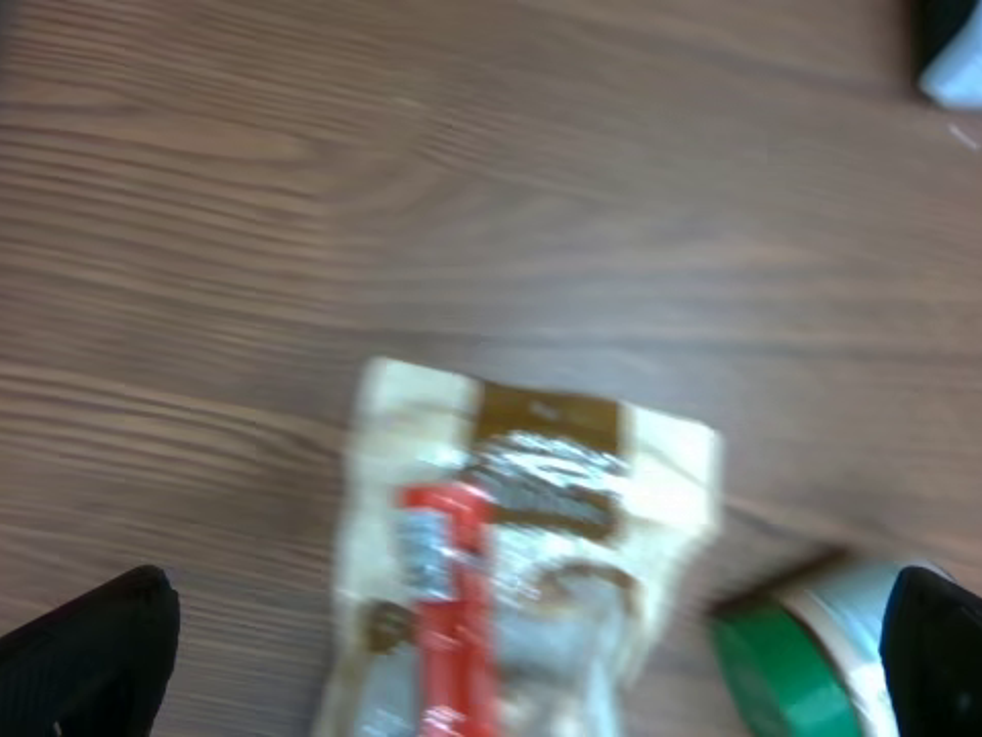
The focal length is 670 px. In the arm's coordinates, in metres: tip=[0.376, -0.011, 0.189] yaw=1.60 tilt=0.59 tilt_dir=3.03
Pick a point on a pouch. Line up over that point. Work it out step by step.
Pouch: at (518, 553)
Going straight down, the gripper lands at: (475, 511)
Gap right in the image ≈ 0.017 m
Gap up in the image ≈ -0.018 m
Image right, in the arm's axes = (cos(yaw), sin(yaw)) = (cos(1.60), sin(1.60)) = (-0.029, 1.000)
Image up, in the arm's axes = (-sin(yaw), cos(yaw)) = (-1.000, -0.029)
Move = gap right × image right + gap up × image up = 0.017 × (-0.029, 1.000) + (-0.018) × (-1.000, -0.029) = (0.018, 0.018) m
Goal = tip + move = (0.376, -0.011) + (0.018, 0.018) = (0.394, 0.007) m
Distance to move = √(0.018² + 0.018²) = 0.025 m
Already lined up (within 0.02 m)? 0.025 ≥ 0.02, so no
